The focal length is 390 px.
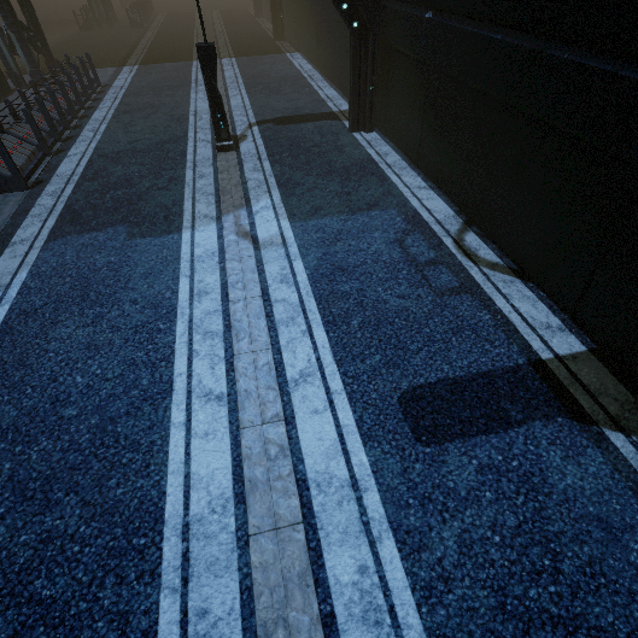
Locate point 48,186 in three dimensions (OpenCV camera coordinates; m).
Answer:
(-6.94, -3.38, 10.25)

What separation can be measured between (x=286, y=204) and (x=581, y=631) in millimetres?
8435

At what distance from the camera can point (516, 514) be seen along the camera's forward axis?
380 centimetres

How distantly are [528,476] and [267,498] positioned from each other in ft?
9.32

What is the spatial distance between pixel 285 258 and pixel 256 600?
5.44 metres

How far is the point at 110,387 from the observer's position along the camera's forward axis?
5247mm

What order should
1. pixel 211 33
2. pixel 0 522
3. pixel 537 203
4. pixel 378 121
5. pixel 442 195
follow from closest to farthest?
pixel 0 522 < pixel 537 203 < pixel 442 195 < pixel 378 121 < pixel 211 33

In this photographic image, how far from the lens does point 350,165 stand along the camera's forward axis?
1049 cm

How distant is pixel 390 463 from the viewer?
4.26 metres

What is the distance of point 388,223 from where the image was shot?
8.18m

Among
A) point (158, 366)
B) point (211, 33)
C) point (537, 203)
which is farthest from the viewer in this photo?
point (211, 33)

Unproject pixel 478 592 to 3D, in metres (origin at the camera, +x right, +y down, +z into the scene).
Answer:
(1.44, 2.47, 3.32)

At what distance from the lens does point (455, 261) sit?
23.3ft

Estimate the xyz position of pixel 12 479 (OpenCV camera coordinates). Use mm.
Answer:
(-3458, 1825, 4324)

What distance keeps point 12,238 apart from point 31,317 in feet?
10.2

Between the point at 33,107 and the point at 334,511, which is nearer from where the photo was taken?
the point at 334,511

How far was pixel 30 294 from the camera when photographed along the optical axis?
6864 millimetres

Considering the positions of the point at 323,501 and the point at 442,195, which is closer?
the point at 323,501

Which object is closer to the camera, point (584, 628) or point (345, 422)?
point (584, 628)

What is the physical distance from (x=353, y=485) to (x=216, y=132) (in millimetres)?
10424

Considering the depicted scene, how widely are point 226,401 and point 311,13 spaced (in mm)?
20164

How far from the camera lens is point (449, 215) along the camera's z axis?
8.34m

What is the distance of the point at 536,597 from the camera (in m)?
3.27
